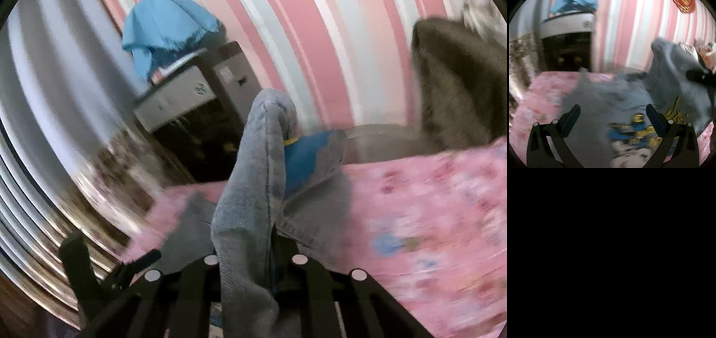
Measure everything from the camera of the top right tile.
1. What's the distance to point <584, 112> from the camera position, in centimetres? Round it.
19 cm
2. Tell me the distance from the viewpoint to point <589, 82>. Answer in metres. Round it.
0.29 m
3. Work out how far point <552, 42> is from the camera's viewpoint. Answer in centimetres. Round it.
33 cm
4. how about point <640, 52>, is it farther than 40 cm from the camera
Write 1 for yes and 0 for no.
1
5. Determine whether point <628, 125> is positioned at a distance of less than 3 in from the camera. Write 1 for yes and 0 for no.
0
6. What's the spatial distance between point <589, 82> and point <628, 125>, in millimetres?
199 mm
